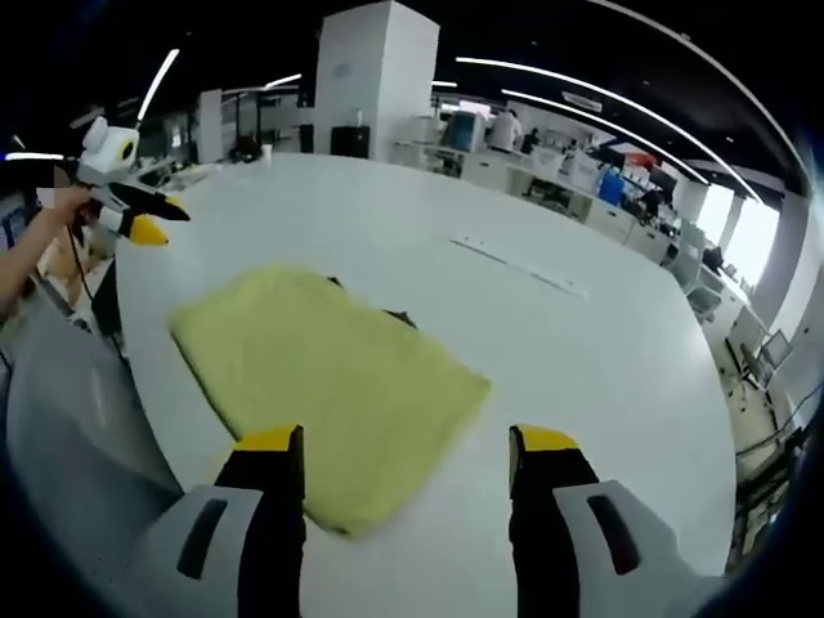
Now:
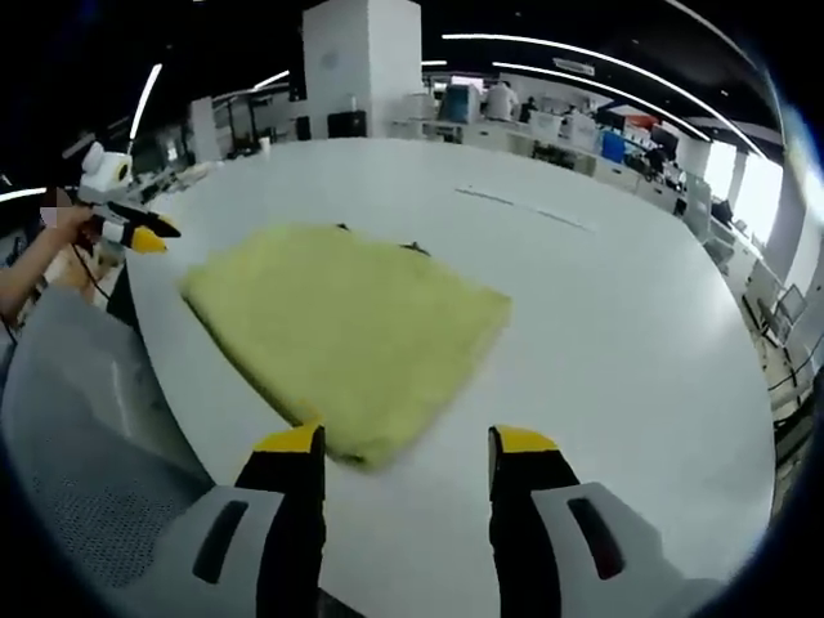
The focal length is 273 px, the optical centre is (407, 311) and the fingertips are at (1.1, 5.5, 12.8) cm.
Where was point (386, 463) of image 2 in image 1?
[367, 534]
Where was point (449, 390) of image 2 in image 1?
[427, 470]
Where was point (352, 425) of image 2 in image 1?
[333, 497]
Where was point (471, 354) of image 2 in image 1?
[450, 437]
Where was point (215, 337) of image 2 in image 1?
[202, 385]
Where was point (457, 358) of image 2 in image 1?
[436, 440]
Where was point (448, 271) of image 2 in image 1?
[432, 348]
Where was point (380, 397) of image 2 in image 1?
[362, 476]
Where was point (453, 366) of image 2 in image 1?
[432, 447]
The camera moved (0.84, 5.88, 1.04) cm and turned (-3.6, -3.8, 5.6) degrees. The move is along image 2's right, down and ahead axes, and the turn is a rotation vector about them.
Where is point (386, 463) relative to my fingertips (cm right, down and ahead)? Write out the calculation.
In image 1: (367, 534)
Lens distortion: too large to triangulate
Estimated depth ≈ 15.0 cm
Right of the camera ≈ -1.3 cm
Down from the camera ≈ 9.4 cm
From the fingertips = (right, down, depth) - fingertips = (-1.3, 9.4, 15.0) - (1.1, 5.5, 12.8) = (-2.4, 3.9, 2.2) cm
Would the fingertips close on that exact spot? no
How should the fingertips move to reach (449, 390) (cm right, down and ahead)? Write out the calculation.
In image 1: (427, 470)
Lens distortion: too large to triangulate
Estimated depth ≈ 18.5 cm
Right of the camera ≈ 3.0 cm
Down from the camera ≈ 5.6 cm
From the fingertips = (right, down, depth) - fingertips = (3.0, 5.6, 18.5) - (1.1, 5.5, 12.8) = (1.9, 0.1, 5.7) cm
Would the fingertips close on that exact spot? no
